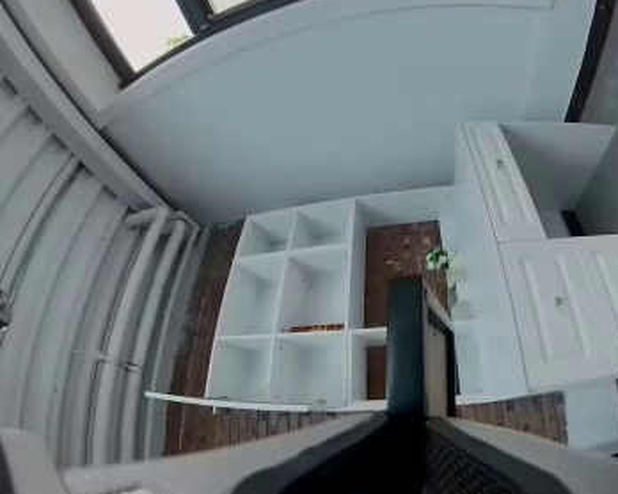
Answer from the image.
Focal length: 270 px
Between the shelf cubbies seen at (301, 310) and the spot at pixel (409, 384), the lens is nearest to the spot at pixel (409, 384).
From the viewpoint of this photo, the spot at pixel (315, 331) is 119 centimeters away.
As the crow flies, the spot at pixel (173, 128) to the shelf cubbies seen at (301, 310) is 135 centimeters.
The distance of the spot at pixel (441, 260) from the spot at pixel (515, 411) is about 81 centimeters.
The estimated depth of the spot at pixel (441, 260) from the camera is 111 centimeters.
The spot at pixel (515, 411) lies at roughly 82 centimeters from the camera.
Measured in 3D, the distance from the spot at pixel (524, 366) to the spot at pixel (464, 52) is 131 centimeters.
Along the camera's viewing axis, the spot at pixel (524, 366) is 43 centimeters out.
